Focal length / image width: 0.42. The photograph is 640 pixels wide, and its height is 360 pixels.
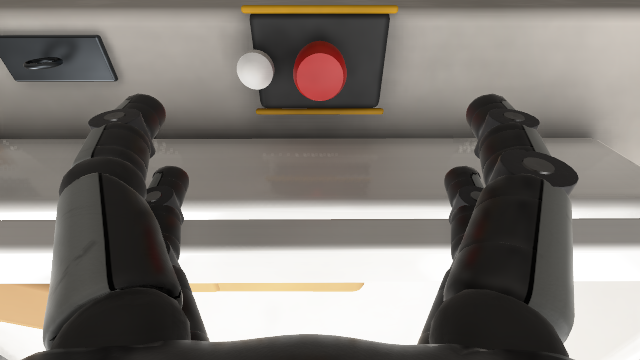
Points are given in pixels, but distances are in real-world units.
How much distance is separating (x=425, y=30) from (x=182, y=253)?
320mm

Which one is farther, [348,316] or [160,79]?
[348,316]

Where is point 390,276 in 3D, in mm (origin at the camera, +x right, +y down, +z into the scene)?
(49, 67, 197)

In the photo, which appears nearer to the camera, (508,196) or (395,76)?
(508,196)

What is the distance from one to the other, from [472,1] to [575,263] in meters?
0.322

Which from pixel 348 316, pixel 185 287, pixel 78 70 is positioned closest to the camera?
pixel 185 287

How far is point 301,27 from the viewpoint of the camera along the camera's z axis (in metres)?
0.278

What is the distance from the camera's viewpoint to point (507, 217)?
0.191 ft

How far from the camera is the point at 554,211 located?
6.0 cm

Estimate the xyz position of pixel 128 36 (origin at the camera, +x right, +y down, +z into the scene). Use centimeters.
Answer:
(-21.1, -15.8, 31.1)

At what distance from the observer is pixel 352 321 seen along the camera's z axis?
647 mm

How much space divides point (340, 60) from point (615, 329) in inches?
17.52

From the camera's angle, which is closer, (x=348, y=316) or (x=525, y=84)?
(x=525, y=84)

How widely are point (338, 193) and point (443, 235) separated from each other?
119 mm

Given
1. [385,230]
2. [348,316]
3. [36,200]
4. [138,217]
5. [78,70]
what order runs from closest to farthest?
[138,217]
[385,230]
[36,200]
[78,70]
[348,316]

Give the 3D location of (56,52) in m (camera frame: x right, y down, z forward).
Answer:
(-0.293, -0.142, 0.313)

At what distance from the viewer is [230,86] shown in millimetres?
345

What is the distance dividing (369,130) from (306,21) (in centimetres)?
15.9

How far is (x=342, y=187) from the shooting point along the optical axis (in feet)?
0.965

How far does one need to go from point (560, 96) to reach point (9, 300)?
84.9cm

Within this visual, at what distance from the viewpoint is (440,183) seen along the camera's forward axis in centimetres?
30.0

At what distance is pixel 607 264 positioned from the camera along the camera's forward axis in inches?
7.47

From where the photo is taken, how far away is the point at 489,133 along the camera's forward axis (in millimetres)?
97
